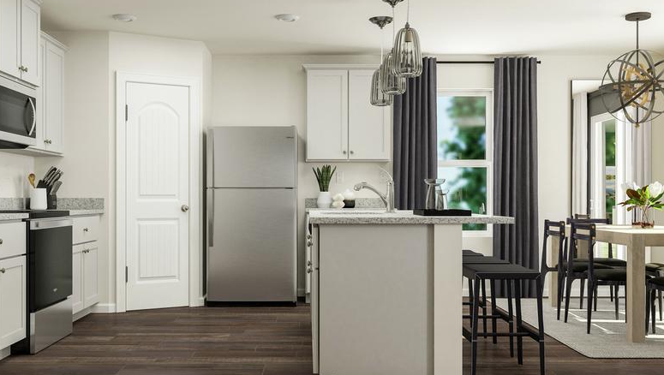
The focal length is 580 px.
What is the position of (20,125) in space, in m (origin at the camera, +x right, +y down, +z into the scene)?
(-2.20, -0.44, 4.09)

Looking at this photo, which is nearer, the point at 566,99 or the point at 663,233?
the point at 663,233

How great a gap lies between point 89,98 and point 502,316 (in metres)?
3.87

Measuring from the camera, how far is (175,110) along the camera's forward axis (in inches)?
213

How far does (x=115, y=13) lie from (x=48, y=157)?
55.7 inches

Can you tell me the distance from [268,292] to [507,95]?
3120 mm

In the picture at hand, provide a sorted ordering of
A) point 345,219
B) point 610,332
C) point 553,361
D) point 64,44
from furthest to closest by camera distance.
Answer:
point 64,44 → point 610,332 → point 553,361 → point 345,219

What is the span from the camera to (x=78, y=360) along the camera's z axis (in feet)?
11.7

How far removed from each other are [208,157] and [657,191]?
12.7 feet

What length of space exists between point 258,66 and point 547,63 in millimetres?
3039

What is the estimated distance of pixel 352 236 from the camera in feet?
9.68

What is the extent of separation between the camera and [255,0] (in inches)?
175

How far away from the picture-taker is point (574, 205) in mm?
6463

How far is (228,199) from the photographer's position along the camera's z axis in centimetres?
545

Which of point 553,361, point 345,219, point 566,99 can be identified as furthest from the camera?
point 566,99

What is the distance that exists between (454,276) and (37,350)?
2.72m

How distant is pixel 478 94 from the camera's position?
6.14 metres

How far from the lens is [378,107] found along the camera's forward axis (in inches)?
228

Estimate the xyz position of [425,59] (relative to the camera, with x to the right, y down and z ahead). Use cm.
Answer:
(96, -132, 601)

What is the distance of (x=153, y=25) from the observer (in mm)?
5043

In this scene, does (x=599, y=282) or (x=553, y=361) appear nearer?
(x=553, y=361)

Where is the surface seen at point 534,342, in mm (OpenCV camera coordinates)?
(1403, 1073, 4043)

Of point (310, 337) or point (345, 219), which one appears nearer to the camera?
point (345, 219)
